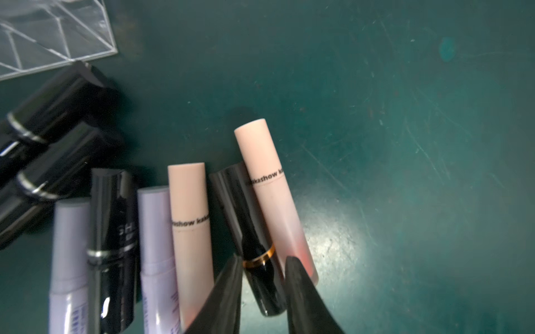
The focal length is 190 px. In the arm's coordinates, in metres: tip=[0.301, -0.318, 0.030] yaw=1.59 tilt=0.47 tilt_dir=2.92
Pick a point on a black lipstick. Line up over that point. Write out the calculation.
Black lipstick: pixel (231, 180)
Spot straight below the gripper: (264, 267)
Offset right in the picture ≈ -0.016 m
Offset up in the picture ≈ 0.042 m
Picture right, in the arm's axes = (cos(yaw), sin(yaw)) = (cos(1.59), sin(1.59)) = (-0.019, 1.000)
Picture up, in the arm's axes = (-sin(yaw), cos(yaw)) = (-1.000, -0.019)
Move = offset right × picture right + offset up × picture up = -0.016 × (-0.019, 1.000) + 0.042 × (-1.000, -0.019) = (-0.042, -0.017) m
Target = tip + move = (0.301, -0.318) + (-0.042, -0.017) = (0.259, -0.335) m
Length of the move = √((-0.042)² + (-0.017)²) = 0.045 m
Lined up already (within 0.02 m)? 0.045 ≥ 0.02, so no
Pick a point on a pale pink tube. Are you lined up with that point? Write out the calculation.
Pale pink tube: pixel (253, 136)
Spot straight below the gripper: (264, 267)
Offset right in the picture ≈ -0.005 m
Offset up in the picture ≈ 0.063 m
Picture right, in the arm's axes = (cos(yaw), sin(yaw)) = (cos(1.59), sin(1.59)) = (-0.019, 1.000)
Picture up, in the arm's axes = (-sin(yaw), cos(yaw)) = (-1.000, -0.019)
Move = offset right × picture right + offset up × picture up = -0.005 × (-0.019, 1.000) + 0.063 × (-1.000, -0.019) = (-0.063, -0.006) m
Target = tip + move = (0.301, -0.318) + (-0.063, -0.006) = (0.238, -0.324) m
Length of the move = √((-0.063)² + (-0.006)²) = 0.063 m
Lined up (within 0.02 m)? 0.063 ≥ 0.02, so no
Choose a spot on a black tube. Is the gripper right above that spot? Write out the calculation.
Black tube: pixel (77, 93)
Spot straight below the gripper: (264, 267)
Offset right in the picture ≈ -0.088 m
Offset up in the picture ≈ 0.082 m
Picture right, in the arm's axes = (cos(yaw), sin(yaw)) = (cos(1.59), sin(1.59)) = (-0.019, 1.000)
Picture up, in the arm's axes = (-sin(yaw), cos(yaw)) = (-1.000, -0.019)
Move = offset right × picture right + offset up × picture up = -0.088 × (-0.019, 1.000) + 0.082 × (-1.000, -0.019) = (-0.080, -0.090) m
Target = tip + move = (0.301, -0.318) + (-0.080, -0.090) = (0.221, -0.408) m
Length of the move = √((-0.080)² + (-0.090)²) = 0.120 m
Lined up (within 0.02 m)? 0.120 ≥ 0.02, so no
